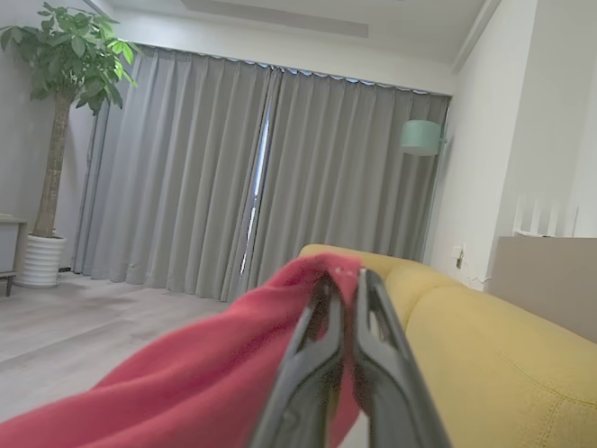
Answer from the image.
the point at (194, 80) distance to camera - 13.0 feet
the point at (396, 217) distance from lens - 12.0 feet
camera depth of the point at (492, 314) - 3.1 feet
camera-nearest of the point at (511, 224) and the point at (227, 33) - the point at (511, 224)
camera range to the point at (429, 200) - 11.9 feet
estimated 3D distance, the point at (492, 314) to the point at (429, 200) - 9.2 feet
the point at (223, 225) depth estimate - 12.7 feet
